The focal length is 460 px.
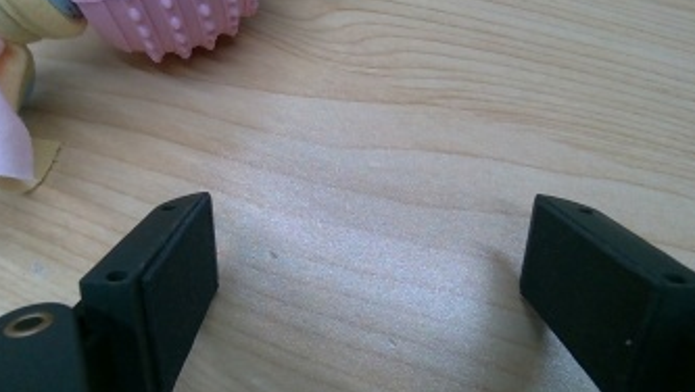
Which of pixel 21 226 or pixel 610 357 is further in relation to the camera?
pixel 21 226

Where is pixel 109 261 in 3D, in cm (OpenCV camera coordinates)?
(-3.4, 1.0, 6.4)

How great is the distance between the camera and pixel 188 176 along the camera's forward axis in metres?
0.12

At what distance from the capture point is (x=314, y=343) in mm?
98

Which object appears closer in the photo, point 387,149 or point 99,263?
point 99,263

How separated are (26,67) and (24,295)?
0.06 metres

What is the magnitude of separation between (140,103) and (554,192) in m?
0.12

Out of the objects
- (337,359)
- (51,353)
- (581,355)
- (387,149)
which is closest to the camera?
(51,353)

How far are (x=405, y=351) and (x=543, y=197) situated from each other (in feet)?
0.14

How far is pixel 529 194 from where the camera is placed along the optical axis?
0.386 feet

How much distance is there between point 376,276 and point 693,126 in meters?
0.10

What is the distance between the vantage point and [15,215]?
11.0cm

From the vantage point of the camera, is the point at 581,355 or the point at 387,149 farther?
the point at 387,149

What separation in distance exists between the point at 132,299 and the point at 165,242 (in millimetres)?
12

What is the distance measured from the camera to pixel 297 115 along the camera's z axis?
5.05 inches

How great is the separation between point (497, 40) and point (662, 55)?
5.1cm

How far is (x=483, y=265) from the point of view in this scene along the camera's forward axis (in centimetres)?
10.8

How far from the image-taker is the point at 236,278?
0.10 metres

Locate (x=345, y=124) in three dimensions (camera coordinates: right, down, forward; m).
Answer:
(-0.001, -0.020, 0.127)

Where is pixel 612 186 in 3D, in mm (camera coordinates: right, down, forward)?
(69, -2, 120)

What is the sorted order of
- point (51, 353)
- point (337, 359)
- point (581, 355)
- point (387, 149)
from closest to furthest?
1. point (51, 353)
2. point (581, 355)
3. point (337, 359)
4. point (387, 149)

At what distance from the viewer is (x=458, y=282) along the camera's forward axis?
10.6 centimetres

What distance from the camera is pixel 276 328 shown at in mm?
99
